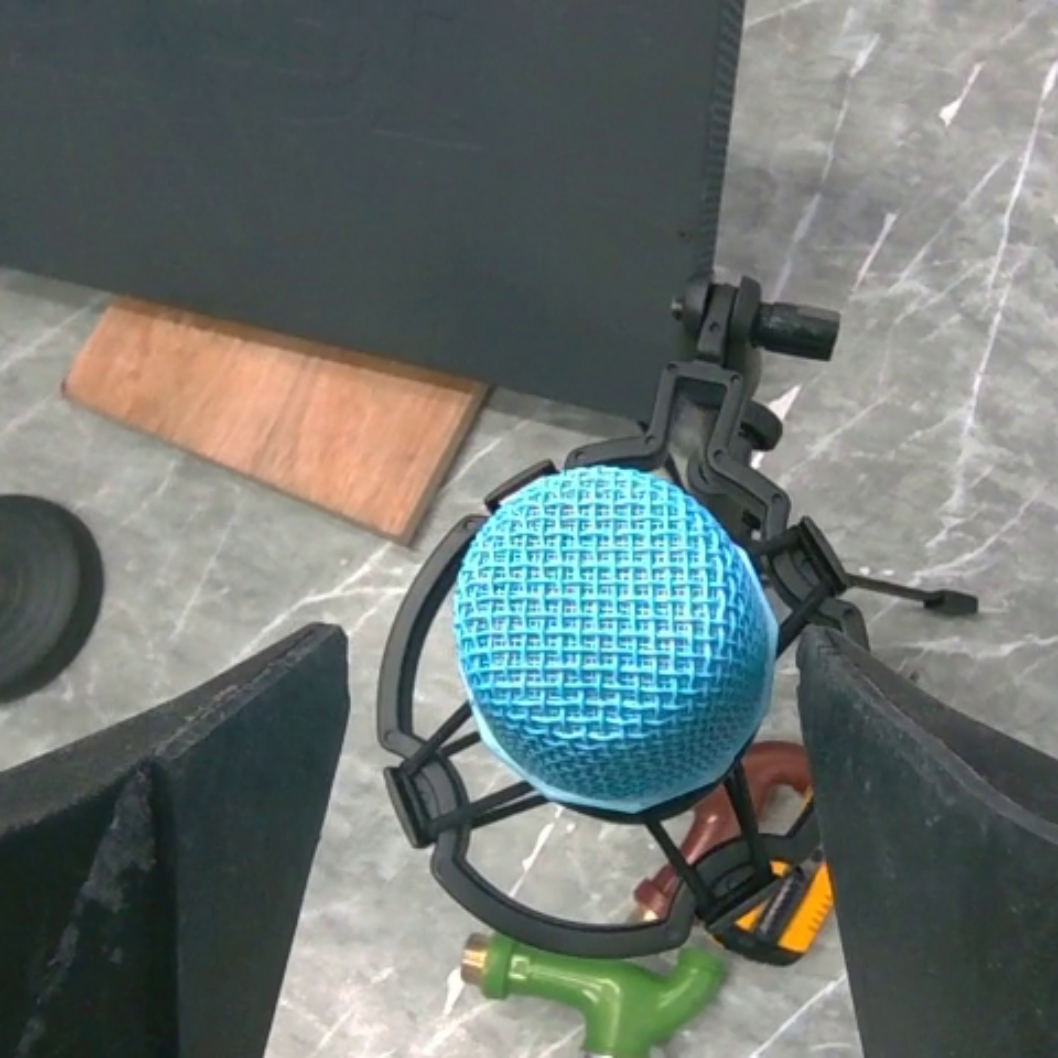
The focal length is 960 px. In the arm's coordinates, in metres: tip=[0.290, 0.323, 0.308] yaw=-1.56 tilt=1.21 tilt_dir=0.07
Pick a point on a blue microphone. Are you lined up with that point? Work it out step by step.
Blue microphone: at (611, 642)
Spot straight below the gripper: (566, 644)
Offset right in the image ≈ 0.011 m
Offset up in the image ≈ -0.005 m
Image right, in the arm's axes = (cos(yaw), sin(yaw)) = (cos(-1.56), sin(-1.56)) = (0.011, -1.000)
Image up, in the arm's axes = (-sin(yaw), cos(yaw)) = (1.000, 0.011)
Move = offset right × image right + offset up × image up = 0.011 × (0.011, -1.000) + (-0.005) × (1.000, 0.011) = (-0.005, -0.011) m
Target = tip + move = (0.290, 0.323) + (-0.005, -0.011) = (0.285, 0.312) m
Distance to move = √((-0.005)² + (-0.011)²) = 0.012 m
Lined up (within 0.02 m)? 0.012 < 0.02, so yes
